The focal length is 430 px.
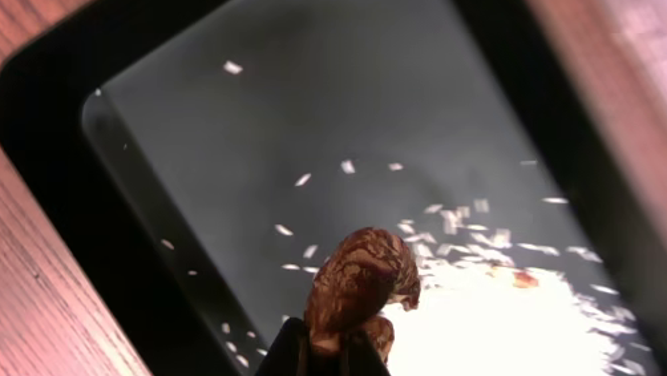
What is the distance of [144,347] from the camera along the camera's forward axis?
195 mm

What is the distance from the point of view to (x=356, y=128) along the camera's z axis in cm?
18.7

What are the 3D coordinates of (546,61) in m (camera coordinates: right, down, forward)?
(0.091, -0.054, 0.185)

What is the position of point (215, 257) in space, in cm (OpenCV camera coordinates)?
(-5.3, 3.1, 19.2)

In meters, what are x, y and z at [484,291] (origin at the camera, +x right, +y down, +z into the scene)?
(0.066, 0.046, 0.191)

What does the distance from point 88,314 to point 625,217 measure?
247 mm

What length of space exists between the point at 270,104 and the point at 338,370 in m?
0.13

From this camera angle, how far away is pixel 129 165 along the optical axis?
0.619 feet

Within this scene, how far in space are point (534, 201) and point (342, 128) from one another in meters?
0.09

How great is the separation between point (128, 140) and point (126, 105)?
0.049ft

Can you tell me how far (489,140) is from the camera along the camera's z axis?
187 mm

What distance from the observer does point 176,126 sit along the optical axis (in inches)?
7.38

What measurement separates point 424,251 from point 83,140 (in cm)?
15.8

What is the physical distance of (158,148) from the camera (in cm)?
18.8

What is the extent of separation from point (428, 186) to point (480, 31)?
69 mm

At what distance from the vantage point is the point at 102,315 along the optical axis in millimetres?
196

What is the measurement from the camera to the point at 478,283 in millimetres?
191

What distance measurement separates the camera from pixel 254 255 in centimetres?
19.2
